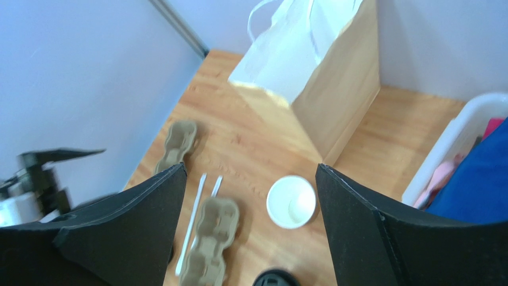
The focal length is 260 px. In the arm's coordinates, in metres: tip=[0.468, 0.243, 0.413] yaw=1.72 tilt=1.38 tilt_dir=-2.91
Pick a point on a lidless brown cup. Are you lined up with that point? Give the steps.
Lidless brown cup: at (291, 201)
Going straight down, the gripper lands at: (340, 242)
Offset right in the image: about -0.061 m
Offset up in the image: about 0.062 m
Image right, in the arm's axes = (cos(yaw), sin(yaw)) = (cos(1.72), sin(1.72)) = (-0.149, 0.989)
Image up, in the arm's axes = (-sin(yaw), cos(yaw)) = (-0.989, -0.149)
Move = offset right * image right + offset up * image up = -0.061 * (-0.149, 0.989) + 0.062 * (-0.989, -0.149) = (-0.052, -0.070) m
Goal = tip + move = (0.468, 0.243) + (-0.052, -0.070) = (0.416, 0.173) m
Length of the move = sqrt((-0.052)^2 + (-0.070)^2) = 0.087 m
Lined up (within 0.02 m)? 0.087 >= 0.02, so no
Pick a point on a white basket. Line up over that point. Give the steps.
White basket: at (453, 149)
Going straight down, the gripper lands at: (340, 242)
Offset right in the image: about 0.186 m
Offset up in the image: about 0.105 m
Image right, in the arm's axes = (cos(yaw), sin(yaw)) = (cos(1.72), sin(1.72)) = (-0.149, 0.989)
Image up, in the arm's axes = (-sin(yaw), cos(yaw)) = (-0.989, -0.149)
Move = offset right * image right + offset up * image up = 0.186 * (-0.149, 0.989) + 0.105 * (-0.989, -0.149) = (-0.132, 0.168) m
Goal = tip + move = (0.468, 0.243) + (-0.132, 0.168) = (0.336, 0.411) m
Length of the move = sqrt((-0.132)^2 + 0.168^2) = 0.214 m
Lined up before moving (within 0.02 m)? 0.214 >= 0.02, so no
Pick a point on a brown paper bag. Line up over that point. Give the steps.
Brown paper bag: at (322, 78)
Going straight down, the gripper lands at: (340, 242)
Offset right in the image: about 0.038 m (measured parallel to the ground, though from here the point appears left of the landing spot)
Offset up in the image: about 0.169 m
Image right, in the arm's axes = (cos(yaw), sin(yaw)) = (cos(1.72), sin(1.72)) = (-0.149, 0.989)
Image up, in the arm's axes = (-sin(yaw), cos(yaw)) = (-0.989, -0.149)
Move = offset right * image right + offset up * image up = 0.038 * (-0.149, 0.989) + 0.169 * (-0.989, -0.149) = (-0.173, 0.012) m
Goal = tip + move = (0.468, 0.243) + (-0.173, 0.012) = (0.295, 0.255) m
Length of the move = sqrt((-0.173)^2 + 0.012^2) = 0.173 m
Lined up before moving (within 0.02 m)? 0.173 >= 0.02, so no
